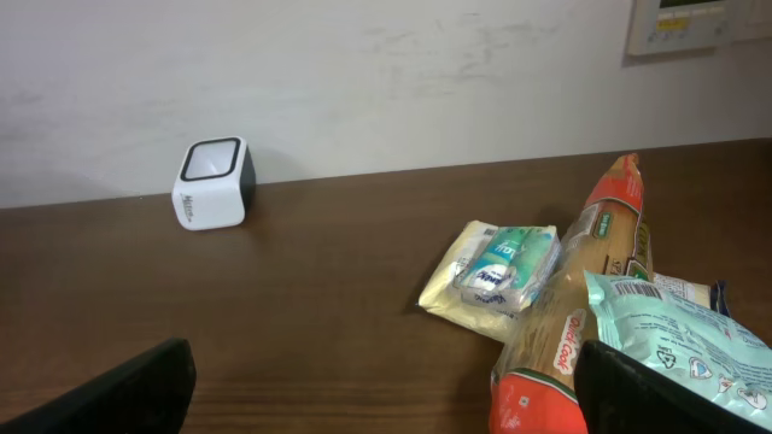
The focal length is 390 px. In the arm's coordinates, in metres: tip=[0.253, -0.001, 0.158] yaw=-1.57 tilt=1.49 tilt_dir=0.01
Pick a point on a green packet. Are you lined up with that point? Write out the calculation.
Green packet: at (690, 342)
Spot straight below the gripper: below the picture
Error right in the picture: about 0.148 m
Error up in the picture: about 0.078 m
Picture right, in the arm's axes = (cos(yaw), sin(yaw)) = (cos(-1.57), sin(-1.57)) = (0.001, -1.000)
Picture up, in the arm's axes = (-sin(yaw), cos(yaw)) = (1.000, 0.001)
Move = error right * picture right + error up * picture up = 0.148 * (0.001, -1.000) + 0.078 * (1.000, 0.001) = (0.078, -0.148) m
Goal = tip + move = (0.253, -0.001) + (0.078, -0.148) = (0.331, -0.149) m
Distance to move = sqrt(0.078^2 + (-0.148)^2) = 0.167 m
Lined up (within 0.02 m)? 0.167 >= 0.02, so no
